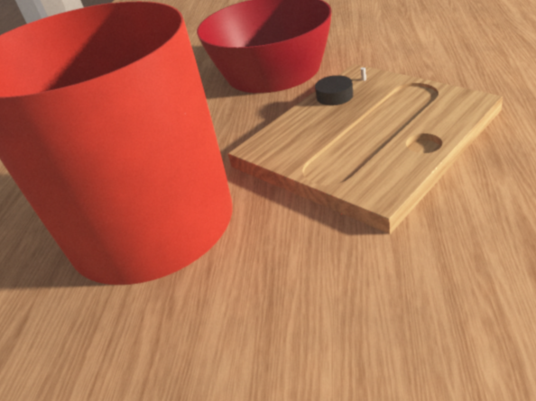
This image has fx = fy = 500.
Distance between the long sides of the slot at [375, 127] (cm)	4.4
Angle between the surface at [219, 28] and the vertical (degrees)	16
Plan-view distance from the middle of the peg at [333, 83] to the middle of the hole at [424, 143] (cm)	12.0
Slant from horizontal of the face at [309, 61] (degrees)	70
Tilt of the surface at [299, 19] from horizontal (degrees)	72
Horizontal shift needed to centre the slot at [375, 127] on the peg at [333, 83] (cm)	7.4
